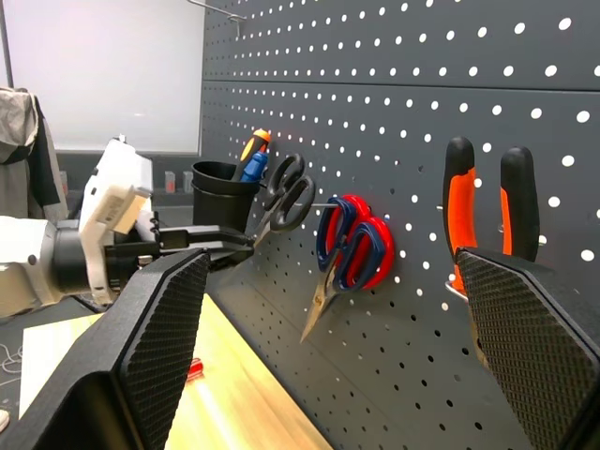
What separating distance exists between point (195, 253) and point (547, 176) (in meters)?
0.203

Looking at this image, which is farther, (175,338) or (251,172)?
(251,172)

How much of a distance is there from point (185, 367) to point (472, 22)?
259 millimetres

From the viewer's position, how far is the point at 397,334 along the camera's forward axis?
0.313m

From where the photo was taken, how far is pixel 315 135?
1.251 ft

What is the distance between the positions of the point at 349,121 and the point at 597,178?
0.196 meters

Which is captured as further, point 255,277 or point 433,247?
point 255,277

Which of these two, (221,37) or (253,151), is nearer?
(253,151)

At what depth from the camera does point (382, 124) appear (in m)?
0.302

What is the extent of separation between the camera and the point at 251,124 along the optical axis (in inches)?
19.80

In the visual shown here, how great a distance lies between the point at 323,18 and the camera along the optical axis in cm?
35.2

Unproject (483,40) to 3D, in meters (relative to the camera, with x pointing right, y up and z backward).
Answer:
(0.117, 0.116, -0.227)

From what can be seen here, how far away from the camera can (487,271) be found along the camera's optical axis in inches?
3.55

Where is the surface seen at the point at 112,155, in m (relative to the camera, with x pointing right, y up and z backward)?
(-0.113, 0.044, -0.226)

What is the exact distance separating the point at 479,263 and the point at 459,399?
0.222 metres

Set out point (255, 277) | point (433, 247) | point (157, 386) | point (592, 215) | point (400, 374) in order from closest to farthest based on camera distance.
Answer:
point (157, 386) → point (592, 215) → point (433, 247) → point (400, 374) → point (255, 277)

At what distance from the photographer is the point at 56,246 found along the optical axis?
24.5 cm

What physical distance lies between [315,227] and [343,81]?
150 millimetres

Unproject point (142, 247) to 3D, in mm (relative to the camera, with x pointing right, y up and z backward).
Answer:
(-106, -15, -255)

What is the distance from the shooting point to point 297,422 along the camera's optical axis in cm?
43.8

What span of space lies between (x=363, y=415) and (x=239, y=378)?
20.0cm

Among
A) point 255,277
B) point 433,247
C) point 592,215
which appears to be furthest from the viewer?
point 255,277

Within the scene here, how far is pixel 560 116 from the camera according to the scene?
7.75 inches
